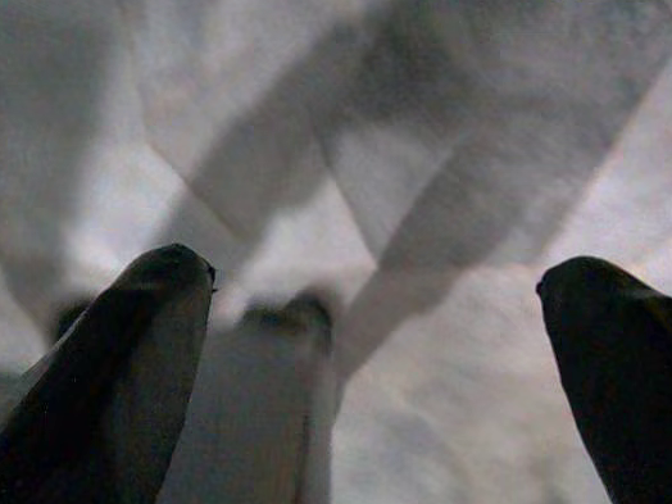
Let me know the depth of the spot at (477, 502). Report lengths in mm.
Around 617 mm
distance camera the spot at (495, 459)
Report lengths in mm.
Around 617 mm
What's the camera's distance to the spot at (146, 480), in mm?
Around 74 mm
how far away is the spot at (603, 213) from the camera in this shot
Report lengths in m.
Around 0.614 m
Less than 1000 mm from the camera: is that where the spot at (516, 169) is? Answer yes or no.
Yes
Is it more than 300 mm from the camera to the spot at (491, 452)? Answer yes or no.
Yes
